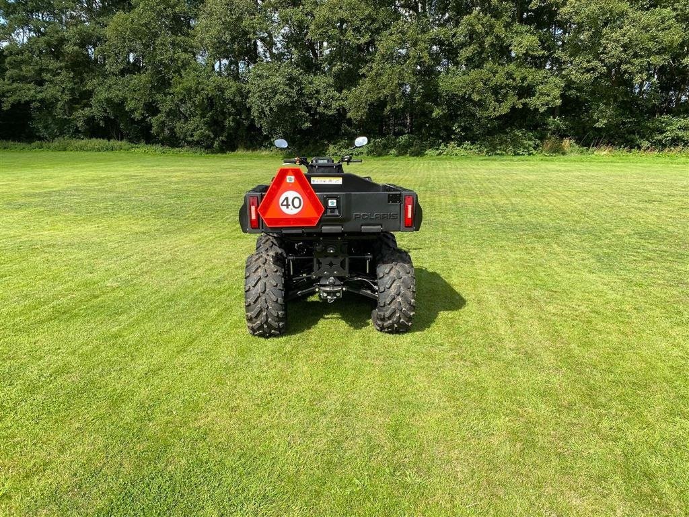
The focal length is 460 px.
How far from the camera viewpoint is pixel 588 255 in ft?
23.0

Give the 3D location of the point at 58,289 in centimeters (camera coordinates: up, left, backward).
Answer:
(-37, 338, -544)

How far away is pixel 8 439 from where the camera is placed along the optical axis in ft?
9.12

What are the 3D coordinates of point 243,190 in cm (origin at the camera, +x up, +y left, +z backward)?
(216, 323, -1467)

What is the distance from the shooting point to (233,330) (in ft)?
14.2

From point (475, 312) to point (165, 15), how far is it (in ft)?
151

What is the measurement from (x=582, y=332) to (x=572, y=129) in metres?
33.8

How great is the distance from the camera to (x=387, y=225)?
3.97 m

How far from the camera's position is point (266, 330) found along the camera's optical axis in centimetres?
406

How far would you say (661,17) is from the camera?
27.1m

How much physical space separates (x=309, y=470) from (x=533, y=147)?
111 ft

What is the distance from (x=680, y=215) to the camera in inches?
393

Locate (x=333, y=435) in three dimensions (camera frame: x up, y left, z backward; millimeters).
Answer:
(-1083, 68, -2818)

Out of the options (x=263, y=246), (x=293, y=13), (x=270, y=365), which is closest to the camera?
(x=270, y=365)

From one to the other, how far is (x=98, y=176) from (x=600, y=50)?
99.4 feet

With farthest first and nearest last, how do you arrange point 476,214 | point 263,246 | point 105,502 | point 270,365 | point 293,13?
point 293,13
point 476,214
point 263,246
point 270,365
point 105,502

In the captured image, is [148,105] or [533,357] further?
[148,105]

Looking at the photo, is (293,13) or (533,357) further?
(293,13)

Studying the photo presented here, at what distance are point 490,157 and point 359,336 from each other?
94.9 ft

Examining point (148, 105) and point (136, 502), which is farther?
point (148, 105)

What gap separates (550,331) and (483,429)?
73.4 inches

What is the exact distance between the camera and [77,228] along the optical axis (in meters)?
8.92

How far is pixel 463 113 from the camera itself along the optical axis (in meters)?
33.8
